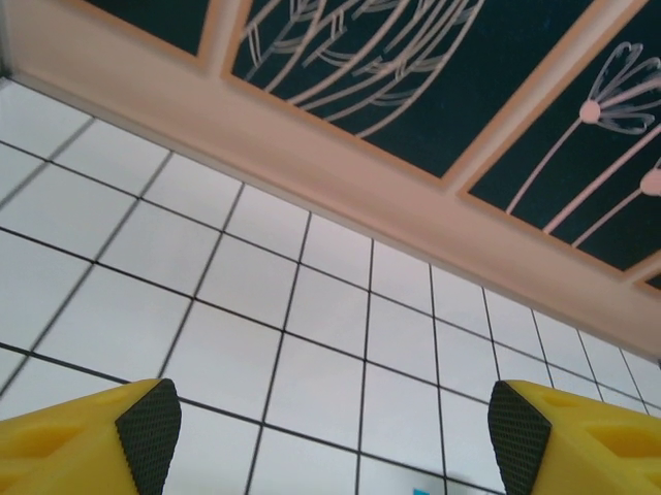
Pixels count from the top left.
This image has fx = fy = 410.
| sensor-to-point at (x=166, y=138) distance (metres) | 0.539 |
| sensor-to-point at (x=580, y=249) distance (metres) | 0.620 |
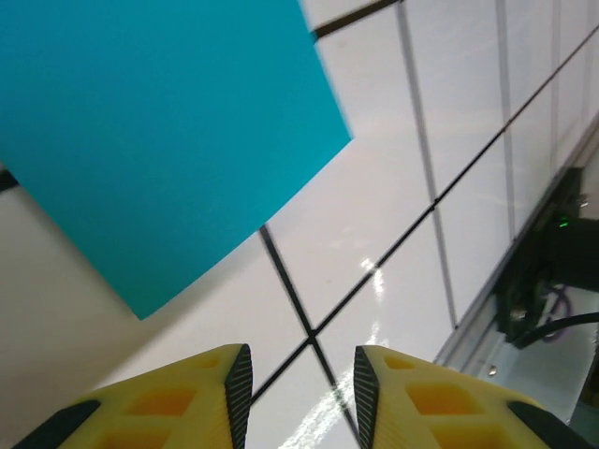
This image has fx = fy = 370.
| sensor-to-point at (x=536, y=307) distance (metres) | 0.331 |
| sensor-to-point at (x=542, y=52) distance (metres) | 0.269 |
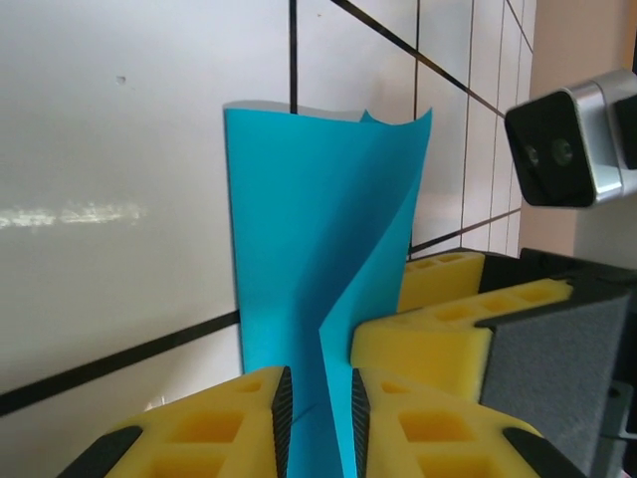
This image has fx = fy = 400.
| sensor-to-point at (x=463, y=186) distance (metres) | 0.288 |
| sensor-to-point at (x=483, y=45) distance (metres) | 0.300 |
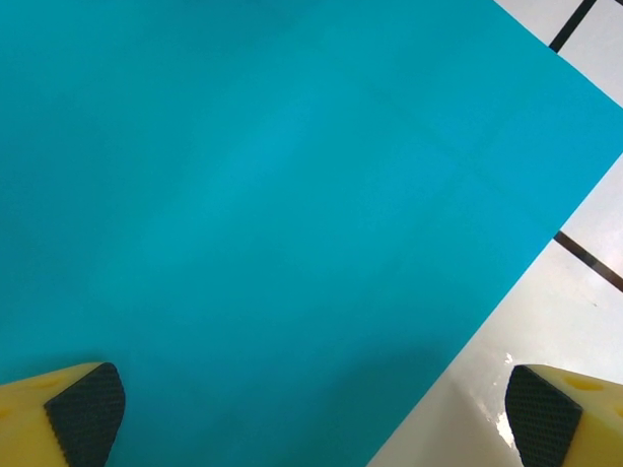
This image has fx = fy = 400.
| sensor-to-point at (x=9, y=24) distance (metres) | 0.117 |
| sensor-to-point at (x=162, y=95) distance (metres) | 0.117 |
